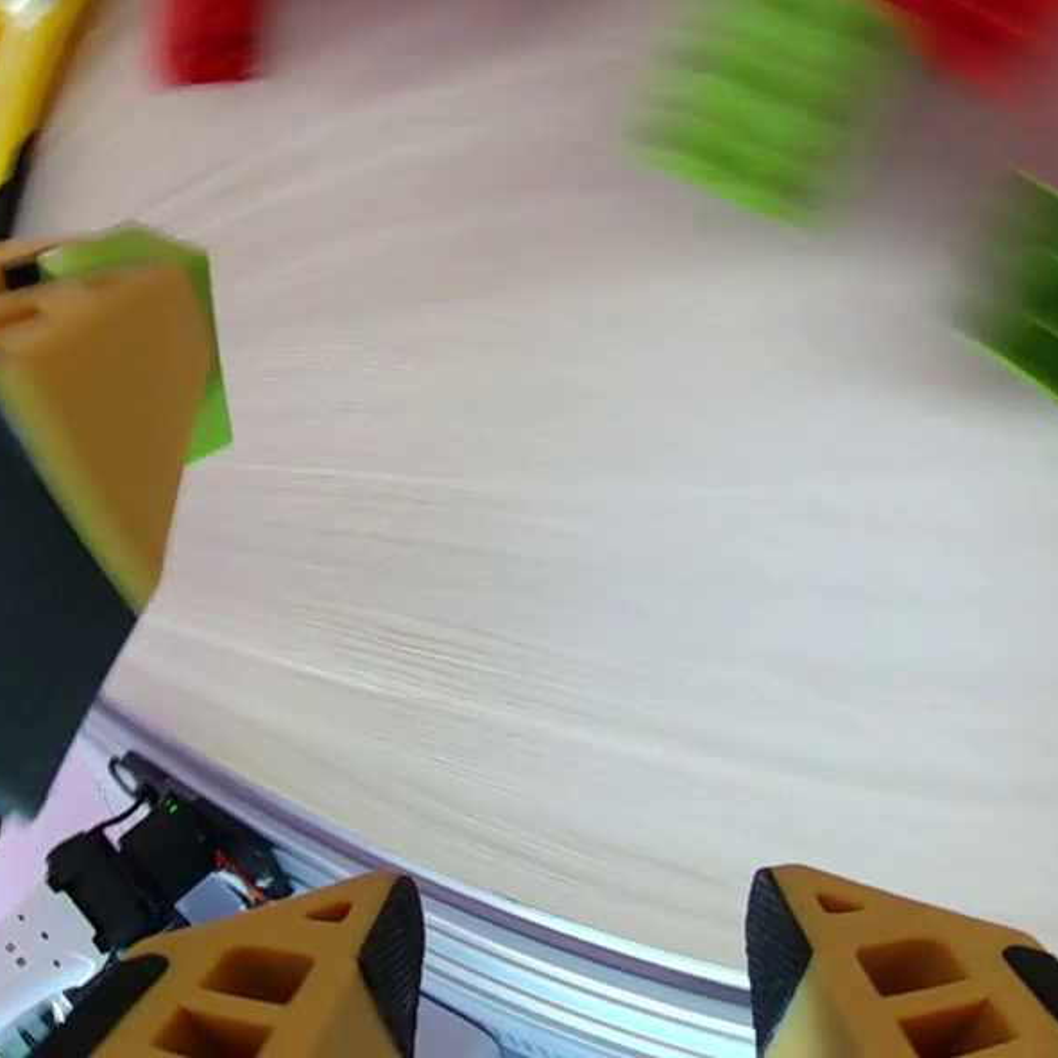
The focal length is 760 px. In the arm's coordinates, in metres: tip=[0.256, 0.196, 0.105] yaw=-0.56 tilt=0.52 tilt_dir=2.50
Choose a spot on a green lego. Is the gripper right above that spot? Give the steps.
Green lego: pixel (761, 102)
Going straight down, the gripper lands at: (796, 586)
Gap right in the picture: about -0.008 m
Gap up in the picture: about 0.101 m
Picture right, in the arm's axes = (cos(yaw), sin(yaw)) = (cos(-0.56), sin(-0.56)) = (0.847, -0.531)
Picture up, in the arm's axes = (-sin(yaw), cos(yaw)) = (0.531, 0.847)
Move = gap right * picture right + gap up * picture up = -0.008 * (0.847, -0.531) + 0.101 * (0.531, 0.847) = (0.047, 0.090) m
New position = tip + move = (0.256, 0.196) + (0.047, 0.090) = (0.303, 0.286) m
Distance to move = sqrt(0.047^2 + 0.090^2) = 0.102 m
Lined up (within 0.02 m)? 0.102 >= 0.02, so no
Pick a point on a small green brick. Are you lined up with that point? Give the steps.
Small green brick: pixel (129, 247)
Going straight down, the gripper lands at: (796, 586)
Gap right in the picture: about -0.071 m
Gap up in the picture: about 0.083 m
Picture right, in the arm's axes = (cos(yaw), sin(yaw)) = (cos(-0.56), sin(-0.56)) = (0.847, -0.531)
Picture up, in the arm's axes = (-sin(yaw), cos(yaw)) = (0.531, 0.847)
Move = gap right * picture right + gap up * picture up = -0.071 * (0.847, -0.531) + 0.083 * (0.531, 0.847) = (-0.016, 0.108) m
New position = tip + move = (0.256, 0.196) + (-0.016, 0.108) = (0.240, 0.304) m
Distance to move = sqrt((-0.016)^2 + 0.108^2) = 0.109 m
Lined up (within 0.02 m)? 0.109 >= 0.02, so no
